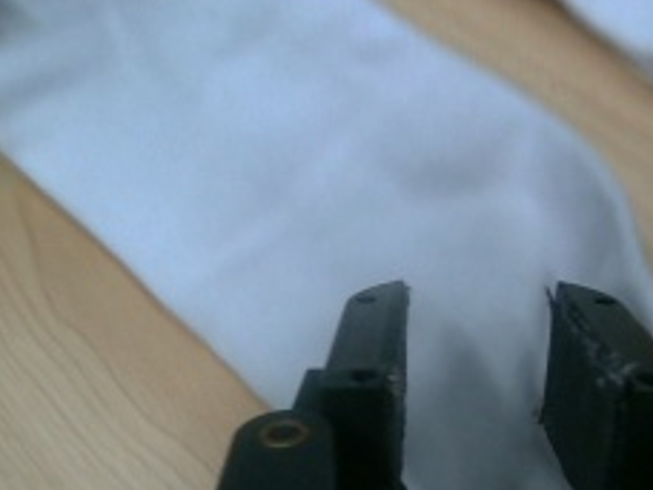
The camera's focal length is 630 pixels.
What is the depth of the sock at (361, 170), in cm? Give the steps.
Real size ≈ 8.6 cm
Endpoints: (209, 344), (459, 59)
Size in pixels = √((459 − 209)² + (344 − 59)²) = 379 px
Depth = focal length × real size ÷ size in pixels = 630 × 8.6 ÷ 379 = 14.3 cm
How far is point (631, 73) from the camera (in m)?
0.146
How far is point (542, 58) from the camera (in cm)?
14.8
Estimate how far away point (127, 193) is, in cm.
13.6
